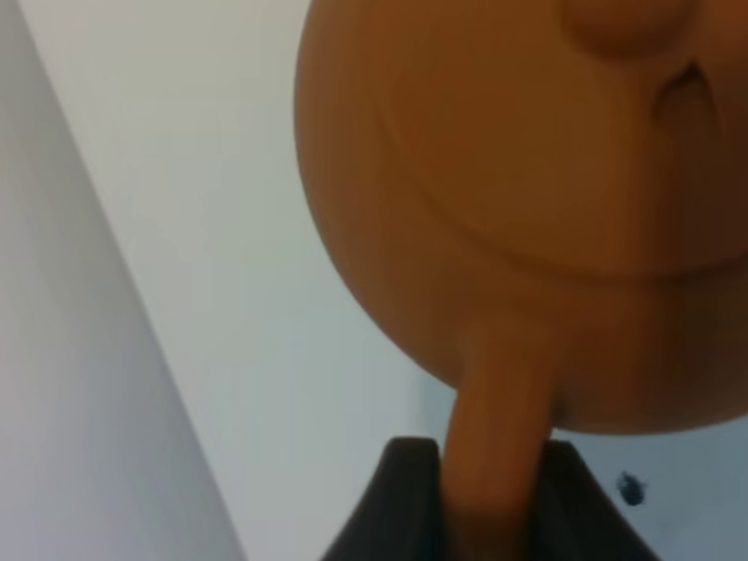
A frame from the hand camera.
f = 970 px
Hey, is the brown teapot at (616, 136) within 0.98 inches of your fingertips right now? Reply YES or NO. NO
